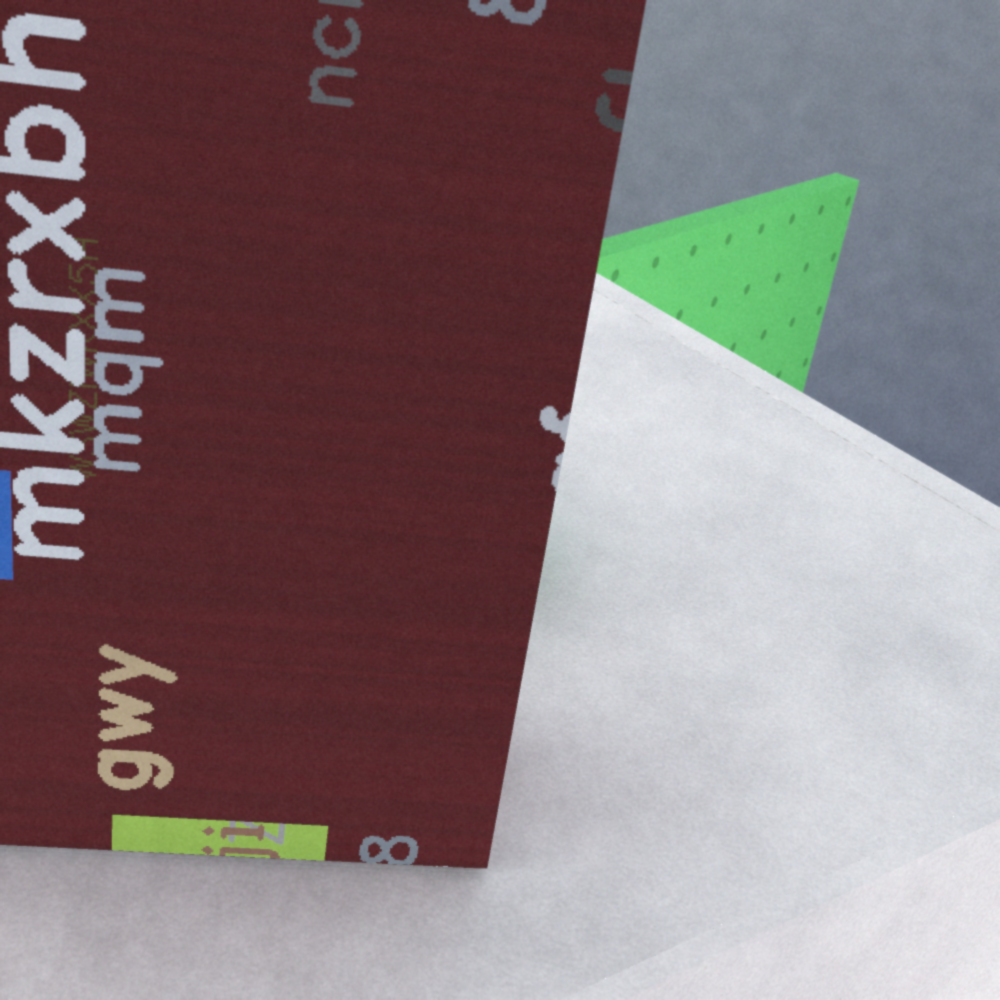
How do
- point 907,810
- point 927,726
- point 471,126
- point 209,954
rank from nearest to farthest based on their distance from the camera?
1. point 471,126
2. point 209,954
3. point 907,810
4. point 927,726

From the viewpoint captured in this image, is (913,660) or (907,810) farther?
(913,660)

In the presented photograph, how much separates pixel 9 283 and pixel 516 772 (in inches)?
4.36

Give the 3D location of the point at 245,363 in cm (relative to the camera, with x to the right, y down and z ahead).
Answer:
(-2.9, -1.6, 16.3)

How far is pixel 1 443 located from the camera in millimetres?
166

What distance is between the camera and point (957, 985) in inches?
10.13

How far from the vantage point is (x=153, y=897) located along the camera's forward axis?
192 millimetres

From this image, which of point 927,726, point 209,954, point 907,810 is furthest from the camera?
point 927,726

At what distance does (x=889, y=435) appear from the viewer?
307.1cm

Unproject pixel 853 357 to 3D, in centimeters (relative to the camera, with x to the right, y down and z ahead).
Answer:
(72.9, -29.4, 295.3)

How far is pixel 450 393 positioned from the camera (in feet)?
0.55

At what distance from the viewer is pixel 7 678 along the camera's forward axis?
18.2 centimetres

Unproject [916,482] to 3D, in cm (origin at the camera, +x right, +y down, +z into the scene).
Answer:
(9.9, -0.4, 33.9)

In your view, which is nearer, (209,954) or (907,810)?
(209,954)

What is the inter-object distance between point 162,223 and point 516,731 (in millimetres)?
112

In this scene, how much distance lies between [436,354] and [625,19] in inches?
1.66

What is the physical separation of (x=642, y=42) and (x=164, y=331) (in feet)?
8.25

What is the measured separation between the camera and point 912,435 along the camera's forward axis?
3.08 meters

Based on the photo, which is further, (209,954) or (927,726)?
(927,726)

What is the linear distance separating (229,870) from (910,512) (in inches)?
7.43

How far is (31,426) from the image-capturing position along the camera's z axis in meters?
0.17

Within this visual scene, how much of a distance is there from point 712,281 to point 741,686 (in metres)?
0.75

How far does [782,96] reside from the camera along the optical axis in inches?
103.80
